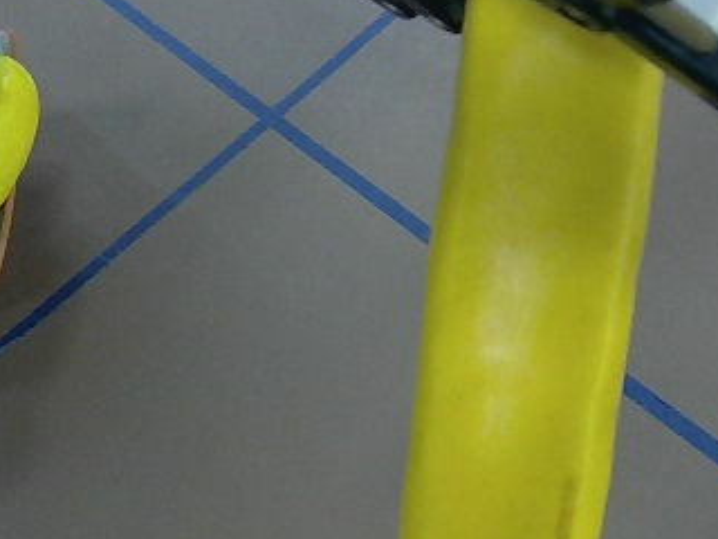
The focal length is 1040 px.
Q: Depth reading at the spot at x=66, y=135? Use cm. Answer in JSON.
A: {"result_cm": 70.4}
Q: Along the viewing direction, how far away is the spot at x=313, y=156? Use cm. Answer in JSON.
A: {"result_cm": 64.9}
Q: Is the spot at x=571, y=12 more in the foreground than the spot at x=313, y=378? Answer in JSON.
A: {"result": true}
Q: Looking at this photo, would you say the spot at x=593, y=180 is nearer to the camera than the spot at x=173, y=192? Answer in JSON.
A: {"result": true}
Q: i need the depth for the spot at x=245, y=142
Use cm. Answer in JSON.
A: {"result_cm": 66.7}
